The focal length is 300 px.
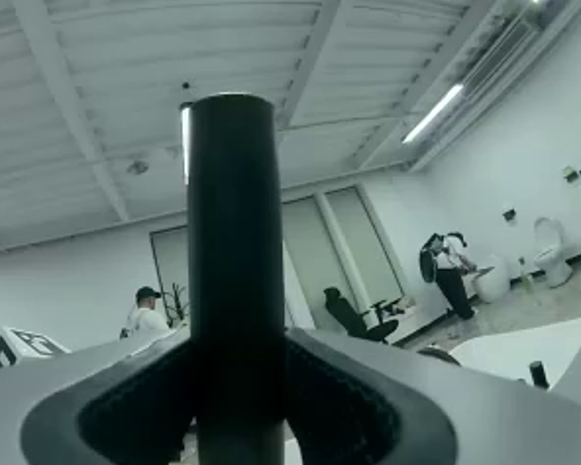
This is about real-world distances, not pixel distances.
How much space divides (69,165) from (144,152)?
0.69 metres

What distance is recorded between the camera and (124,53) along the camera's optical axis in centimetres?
140.0

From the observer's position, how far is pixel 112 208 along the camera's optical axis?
3058 mm

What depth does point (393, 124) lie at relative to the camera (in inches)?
133.98

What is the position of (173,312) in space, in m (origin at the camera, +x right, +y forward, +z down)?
(-1.295, 3.205, 0.943)

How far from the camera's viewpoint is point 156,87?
1.76m

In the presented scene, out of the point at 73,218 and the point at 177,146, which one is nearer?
the point at 177,146

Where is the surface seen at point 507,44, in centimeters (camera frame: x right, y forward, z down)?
(239.4, 246.1, -187.4)

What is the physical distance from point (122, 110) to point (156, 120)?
0.29m

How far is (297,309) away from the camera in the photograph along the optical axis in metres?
3.75

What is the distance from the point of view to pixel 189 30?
144.8cm

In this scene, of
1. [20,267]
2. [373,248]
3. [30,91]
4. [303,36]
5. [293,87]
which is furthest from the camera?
[373,248]

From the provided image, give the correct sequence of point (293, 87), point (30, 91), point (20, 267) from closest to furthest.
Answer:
point (30, 91)
point (293, 87)
point (20, 267)

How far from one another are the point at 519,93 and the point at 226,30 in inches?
143.47

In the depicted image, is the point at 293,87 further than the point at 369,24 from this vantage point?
Yes

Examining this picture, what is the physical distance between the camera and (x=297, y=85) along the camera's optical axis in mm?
2235

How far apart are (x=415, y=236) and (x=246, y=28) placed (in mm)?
3779

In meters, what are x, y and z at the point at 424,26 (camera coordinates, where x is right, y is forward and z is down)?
(1.241, 2.145, -1.739)

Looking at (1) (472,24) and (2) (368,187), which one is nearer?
(1) (472,24)

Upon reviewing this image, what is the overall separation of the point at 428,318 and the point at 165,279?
348.8 centimetres

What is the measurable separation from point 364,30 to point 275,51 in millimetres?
750

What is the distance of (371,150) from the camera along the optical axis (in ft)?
12.73

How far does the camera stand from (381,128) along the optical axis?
360.2 cm
